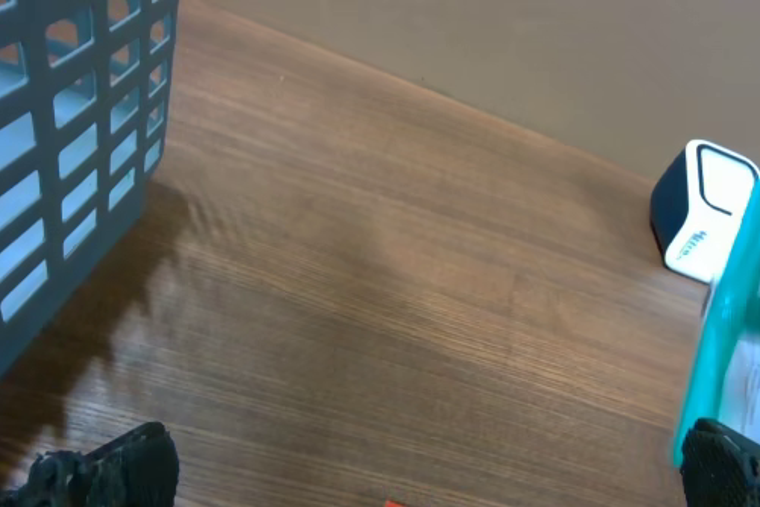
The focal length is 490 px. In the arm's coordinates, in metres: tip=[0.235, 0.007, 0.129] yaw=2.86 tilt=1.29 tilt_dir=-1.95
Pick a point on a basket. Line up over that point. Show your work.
Basket: at (58, 62)
Where the gripper would land: below the image
Error right in the image ~ -0.125 m
Error up in the image ~ 0.115 m
Image right, in the arm's axes = (cos(yaw), sin(yaw)) = (cos(2.86), sin(2.86)) = (-0.961, 0.278)
Image up, in the arm's axes = (-sin(yaw), cos(yaw)) = (-0.278, -0.961)
Move = error right * image right + error up * image up = -0.125 * (-0.961, 0.278) + 0.115 * (-0.278, -0.961) = (0.088, -0.145) m
New position = tip + move = (0.235, 0.007) + (0.088, -0.145) = (0.323, -0.138) m
Distance to move = sqrt(0.088**2 + (-0.145)**2) = 0.170 m
Lined up to begin with (within 0.02 m)? 0.170 >= 0.02, so no
